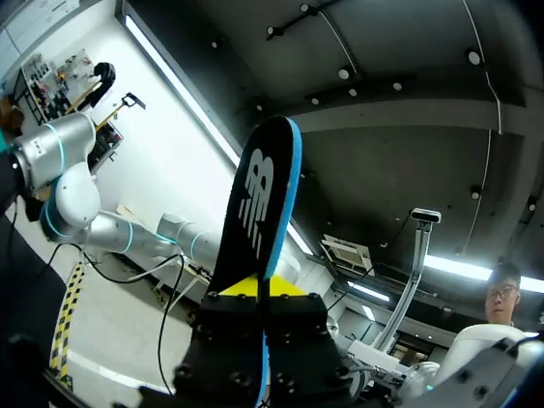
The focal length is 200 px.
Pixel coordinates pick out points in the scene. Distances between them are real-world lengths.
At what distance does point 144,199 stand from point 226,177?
141.8 centimetres

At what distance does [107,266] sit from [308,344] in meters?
2.98

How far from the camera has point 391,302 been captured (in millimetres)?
3908

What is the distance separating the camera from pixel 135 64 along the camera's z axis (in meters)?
2.05

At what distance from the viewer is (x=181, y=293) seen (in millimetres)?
2714

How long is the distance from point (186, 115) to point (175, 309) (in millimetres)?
3071

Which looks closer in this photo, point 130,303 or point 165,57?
point 130,303

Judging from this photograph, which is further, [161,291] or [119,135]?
[161,291]

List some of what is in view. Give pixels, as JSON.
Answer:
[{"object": "insole", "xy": [263, 207]}]

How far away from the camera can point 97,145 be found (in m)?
1.71

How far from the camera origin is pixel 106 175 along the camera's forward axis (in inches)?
84.51

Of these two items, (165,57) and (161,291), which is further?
(161,291)

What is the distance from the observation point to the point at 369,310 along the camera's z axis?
501.3 cm

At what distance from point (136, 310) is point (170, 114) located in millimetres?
2763

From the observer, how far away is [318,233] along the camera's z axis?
4485 mm

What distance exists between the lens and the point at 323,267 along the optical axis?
16.184 feet

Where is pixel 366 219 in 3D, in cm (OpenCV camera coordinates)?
(181.1, 31.0, 359.3)

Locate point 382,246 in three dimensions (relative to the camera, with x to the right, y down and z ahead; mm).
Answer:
(2261, 869, 3682)
